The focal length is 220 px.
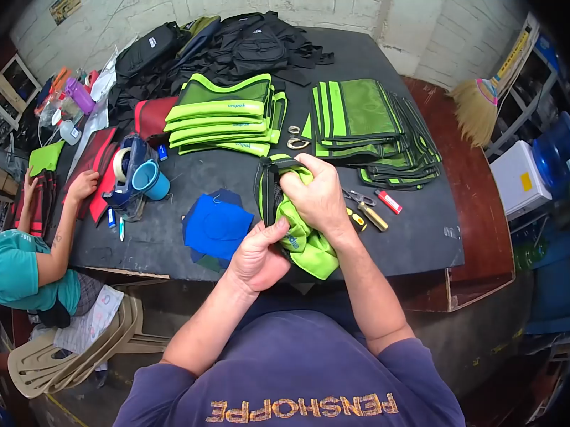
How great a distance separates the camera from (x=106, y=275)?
1.946 feet

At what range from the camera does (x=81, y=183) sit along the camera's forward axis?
434mm

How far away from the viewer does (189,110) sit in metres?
0.46

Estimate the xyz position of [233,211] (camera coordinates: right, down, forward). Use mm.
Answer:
(-114, -6, 478)

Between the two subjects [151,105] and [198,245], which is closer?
[198,245]

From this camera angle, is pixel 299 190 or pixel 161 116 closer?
pixel 299 190

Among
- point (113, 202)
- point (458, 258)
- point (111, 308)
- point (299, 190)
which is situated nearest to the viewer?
point (299, 190)

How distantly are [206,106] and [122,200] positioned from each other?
303 mm

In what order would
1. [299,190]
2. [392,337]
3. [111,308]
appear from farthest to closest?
[111,308]
[392,337]
[299,190]

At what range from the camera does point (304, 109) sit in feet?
1.95

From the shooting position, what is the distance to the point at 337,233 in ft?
0.97

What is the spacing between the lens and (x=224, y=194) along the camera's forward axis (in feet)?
1.65

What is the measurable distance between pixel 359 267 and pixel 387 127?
0.37 metres

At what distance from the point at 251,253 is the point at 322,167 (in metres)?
0.15

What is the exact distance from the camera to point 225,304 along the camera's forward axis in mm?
304

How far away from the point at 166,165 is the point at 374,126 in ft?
1.87

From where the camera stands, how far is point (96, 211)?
476 mm

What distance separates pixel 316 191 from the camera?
0.922ft

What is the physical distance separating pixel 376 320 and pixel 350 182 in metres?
0.33

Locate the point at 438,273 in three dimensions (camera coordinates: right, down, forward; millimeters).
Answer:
(582, 215, 644)

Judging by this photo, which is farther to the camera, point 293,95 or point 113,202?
point 293,95

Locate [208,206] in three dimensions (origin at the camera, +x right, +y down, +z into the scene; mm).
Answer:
(-178, -17, 487)

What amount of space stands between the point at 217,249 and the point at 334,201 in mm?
283
